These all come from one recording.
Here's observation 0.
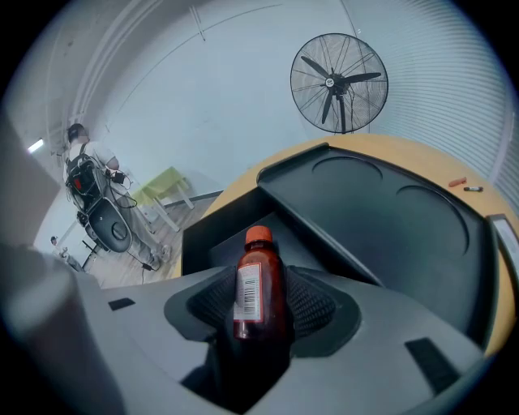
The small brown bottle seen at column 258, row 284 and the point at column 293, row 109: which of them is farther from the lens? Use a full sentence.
Ranking the small brown bottle seen at column 258, row 284 and the point at column 293, row 109 by depth, the farther comes out as the point at column 293, row 109.

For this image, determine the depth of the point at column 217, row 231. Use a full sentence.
The camera is separated from the point at column 217, row 231 by 17.5 cm.

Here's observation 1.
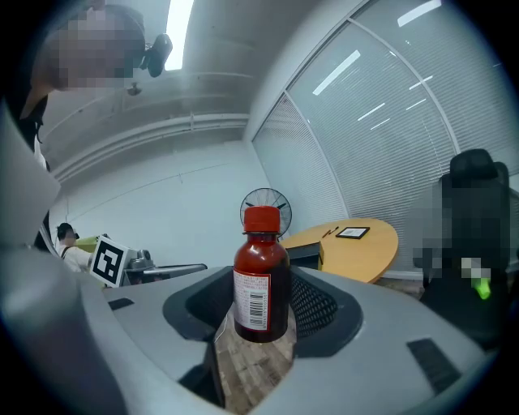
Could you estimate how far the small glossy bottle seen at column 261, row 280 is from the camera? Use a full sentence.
The distance between the camera and the small glossy bottle seen at column 261, row 280 comes out to 8.6 cm.

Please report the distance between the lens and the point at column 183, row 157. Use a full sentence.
The photo places the point at column 183, row 157 at a depth of 180.0 cm.

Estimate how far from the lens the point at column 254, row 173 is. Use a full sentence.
Measured from the camera, the point at column 254, row 173 is 226.9 cm away.

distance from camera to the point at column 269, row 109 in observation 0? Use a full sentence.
Seen from the camera, the point at column 269, row 109 in observation 0 lies at a depth of 106.8 cm.

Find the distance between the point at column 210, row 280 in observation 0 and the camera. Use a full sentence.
The point at column 210, row 280 in observation 0 sits 6.4 cm from the camera.

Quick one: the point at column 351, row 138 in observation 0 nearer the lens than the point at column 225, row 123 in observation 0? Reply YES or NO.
YES

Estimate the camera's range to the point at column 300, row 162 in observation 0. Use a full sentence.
The depth of the point at column 300, row 162 in observation 0 is 17.2 cm.

